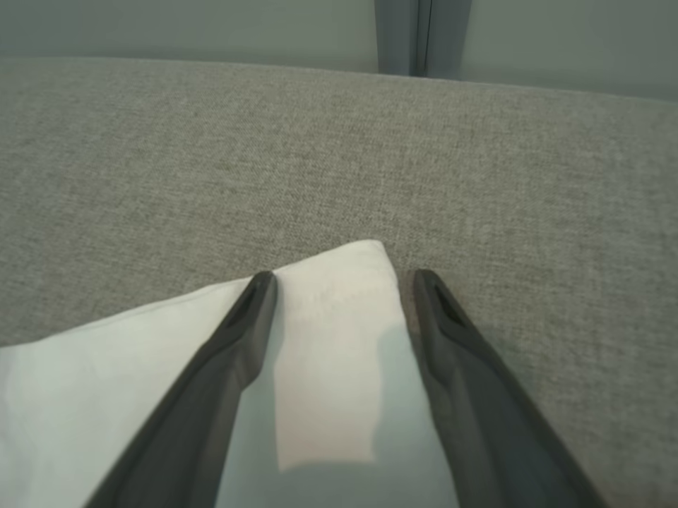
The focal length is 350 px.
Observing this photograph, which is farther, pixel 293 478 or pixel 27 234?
pixel 27 234

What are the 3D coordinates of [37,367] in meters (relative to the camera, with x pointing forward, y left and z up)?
(0.093, 0.084, -0.032)

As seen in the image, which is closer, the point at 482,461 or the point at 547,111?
the point at 482,461

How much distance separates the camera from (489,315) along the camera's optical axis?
9.0 cm

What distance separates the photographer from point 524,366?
0.084m

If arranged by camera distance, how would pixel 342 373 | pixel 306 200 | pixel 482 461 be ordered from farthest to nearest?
1. pixel 306 200
2. pixel 342 373
3. pixel 482 461

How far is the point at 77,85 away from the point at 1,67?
61 mm

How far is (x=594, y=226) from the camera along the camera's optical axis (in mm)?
99

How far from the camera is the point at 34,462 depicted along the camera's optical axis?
8.3 cm

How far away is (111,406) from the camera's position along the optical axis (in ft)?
0.284

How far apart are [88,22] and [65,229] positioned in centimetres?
55.7

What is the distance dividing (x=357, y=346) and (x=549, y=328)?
0.048 metres

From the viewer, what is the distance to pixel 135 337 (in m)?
0.093

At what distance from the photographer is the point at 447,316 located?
0.083m

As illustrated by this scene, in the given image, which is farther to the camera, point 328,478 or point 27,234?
point 27,234

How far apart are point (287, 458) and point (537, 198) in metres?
0.099

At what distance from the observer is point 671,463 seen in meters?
0.073

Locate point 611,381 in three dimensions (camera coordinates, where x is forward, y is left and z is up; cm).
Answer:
(8.1, -6.4, -3.0)

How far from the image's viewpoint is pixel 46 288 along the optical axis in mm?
103

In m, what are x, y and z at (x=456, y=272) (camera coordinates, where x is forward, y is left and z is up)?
(0.096, -0.032, -0.005)

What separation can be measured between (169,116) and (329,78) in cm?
6.6

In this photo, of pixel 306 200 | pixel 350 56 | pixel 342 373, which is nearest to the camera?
pixel 342 373

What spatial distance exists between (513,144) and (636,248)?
47 mm
